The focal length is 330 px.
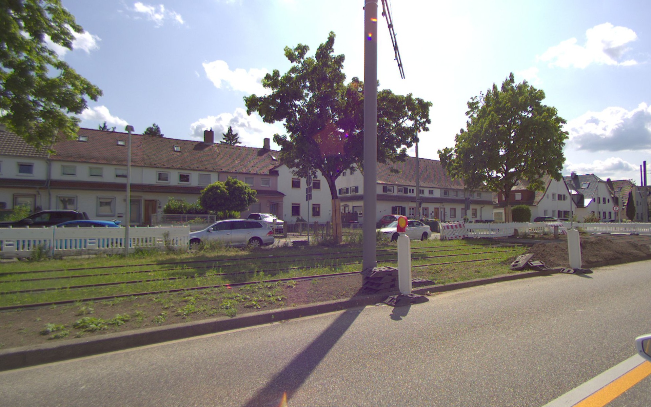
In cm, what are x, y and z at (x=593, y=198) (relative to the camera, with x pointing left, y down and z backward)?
(-5242, -140, -6597)

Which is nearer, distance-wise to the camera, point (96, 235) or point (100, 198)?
point (96, 235)

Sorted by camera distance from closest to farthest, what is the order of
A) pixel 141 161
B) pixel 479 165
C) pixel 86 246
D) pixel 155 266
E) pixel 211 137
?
1. pixel 155 266
2. pixel 86 246
3. pixel 479 165
4. pixel 141 161
5. pixel 211 137

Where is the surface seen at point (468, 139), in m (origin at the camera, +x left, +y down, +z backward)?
(-10.35, -4.72, -24.66)

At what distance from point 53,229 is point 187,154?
22234 mm

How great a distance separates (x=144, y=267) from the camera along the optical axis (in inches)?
371

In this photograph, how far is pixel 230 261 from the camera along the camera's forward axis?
10068 mm

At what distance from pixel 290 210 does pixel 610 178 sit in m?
83.5

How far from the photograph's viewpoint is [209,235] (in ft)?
47.2

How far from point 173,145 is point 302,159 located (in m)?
20.1

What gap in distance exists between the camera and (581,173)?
227ft

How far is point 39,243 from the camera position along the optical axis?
431 inches

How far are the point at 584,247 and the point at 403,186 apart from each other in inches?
1307

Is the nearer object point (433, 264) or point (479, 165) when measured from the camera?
point (433, 264)

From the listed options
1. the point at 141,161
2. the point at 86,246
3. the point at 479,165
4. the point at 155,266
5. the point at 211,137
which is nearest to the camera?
the point at 155,266

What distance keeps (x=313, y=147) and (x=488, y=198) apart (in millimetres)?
46999

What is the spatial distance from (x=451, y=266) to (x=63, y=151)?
99.5 ft

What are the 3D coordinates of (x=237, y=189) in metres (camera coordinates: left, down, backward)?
(6.37, -1.11, -23.40)

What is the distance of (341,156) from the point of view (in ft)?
53.3

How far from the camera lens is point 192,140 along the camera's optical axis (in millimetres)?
34881

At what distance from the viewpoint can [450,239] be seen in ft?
64.1

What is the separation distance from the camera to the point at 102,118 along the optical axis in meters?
65.2

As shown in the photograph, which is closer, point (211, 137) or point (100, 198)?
point (100, 198)
